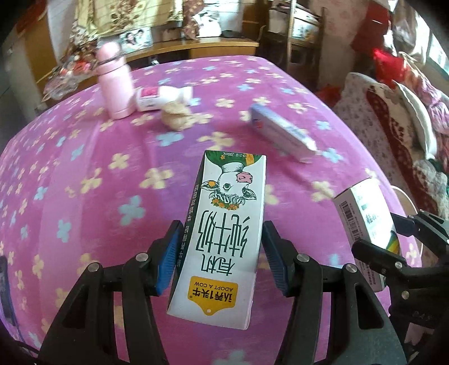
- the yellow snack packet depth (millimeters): Yellow snack packet not found.
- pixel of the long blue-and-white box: (283, 134)
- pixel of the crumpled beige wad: (176, 116)
